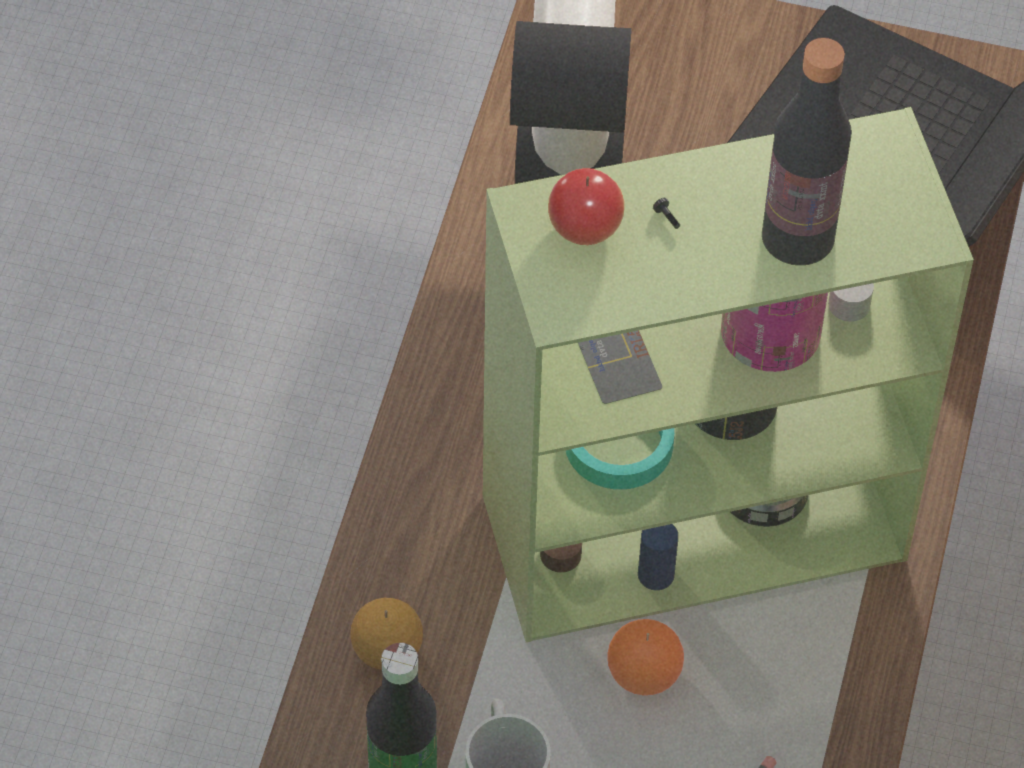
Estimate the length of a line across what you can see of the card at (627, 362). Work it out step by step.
Actual size ~ 5.2 cm
Endpoints: (592, 376), (648, 354)
Apparent size = sqrt((648 - 592)**2 + (376 - 354)**2) = 60 px
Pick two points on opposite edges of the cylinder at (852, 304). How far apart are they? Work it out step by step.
Actual size ~ 3.6 cm
Endpoints: (830, 309), (871, 300)
Apparent size = sqrt((871 - 830)**2 + (309 - 300)**2) = 42 px
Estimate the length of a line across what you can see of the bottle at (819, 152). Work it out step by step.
Actual size ~ 5.8 cm
Endpoints: (773, 146), (847, 157)
Apparent size = sqrt((847 - 773)**2 + (157 - 146)**2) = 75 px
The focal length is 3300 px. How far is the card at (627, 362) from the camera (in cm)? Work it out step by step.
Distance from the camera = focal length * actual size / apparent size = 3300 * 5.2 / 60 = 286.0 cm
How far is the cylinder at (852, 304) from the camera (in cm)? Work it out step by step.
Distance from the camera = focal length * actual size / apparent size = 3300 * 3.6 / 42 = 282.9 cm
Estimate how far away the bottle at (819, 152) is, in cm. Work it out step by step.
Distance from the camera = focal length * actual size / apparent size = 3300 * 5.8 / 75 = 255.2 cm
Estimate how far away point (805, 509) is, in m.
3.09
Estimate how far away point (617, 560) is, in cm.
305.7
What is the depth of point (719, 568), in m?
3.05
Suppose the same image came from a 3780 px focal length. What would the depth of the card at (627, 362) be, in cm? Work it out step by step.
Distance from the camera = focal length * actual size / apparent size = 3780 * 5.2 / 60 = 327.6 cm
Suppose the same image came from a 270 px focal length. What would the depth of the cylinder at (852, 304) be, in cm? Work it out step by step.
Distance from the camera = focal length * actual size / apparent size = 270 * 3.6 / 42 = 23.1 cm
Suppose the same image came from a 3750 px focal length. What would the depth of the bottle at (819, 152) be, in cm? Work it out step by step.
Distance from the camera = focal length * actual size / apparent size = 3750 * 5.8 / 75 = 290.0 cm
